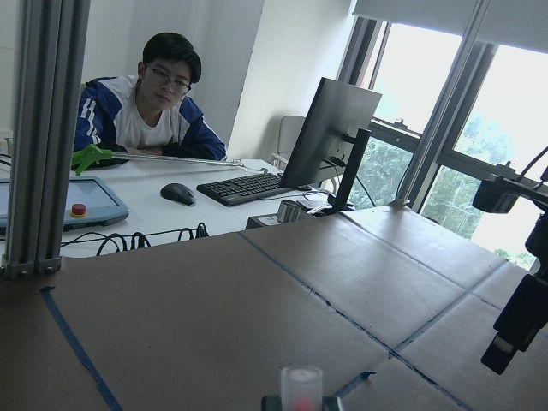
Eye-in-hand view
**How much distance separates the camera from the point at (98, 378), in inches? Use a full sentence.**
The distance from the camera to the point at (98, 378) is 17.2 inches.

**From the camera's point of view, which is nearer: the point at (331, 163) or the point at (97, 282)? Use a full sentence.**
Comparing the point at (331, 163) and the point at (97, 282), the smaller distance from the camera belongs to the point at (97, 282).

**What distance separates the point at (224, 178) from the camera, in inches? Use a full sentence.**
The point at (224, 178) lies at roughly 57.8 inches from the camera.

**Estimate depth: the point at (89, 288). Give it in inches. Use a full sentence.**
From where the picture was taken, the point at (89, 288) is about 22.3 inches away.

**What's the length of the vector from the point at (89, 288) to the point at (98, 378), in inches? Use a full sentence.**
Measured in 3D, the distance from the point at (89, 288) to the point at (98, 378) is 6.5 inches.

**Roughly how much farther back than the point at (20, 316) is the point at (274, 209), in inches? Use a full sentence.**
The distance from the camera to the point at (274, 209) exceeds that to the point at (20, 316) by 33.7 inches.

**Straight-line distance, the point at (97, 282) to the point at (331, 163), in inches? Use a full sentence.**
The straight-line distance between the point at (97, 282) and the point at (331, 163) is 35.6 inches.

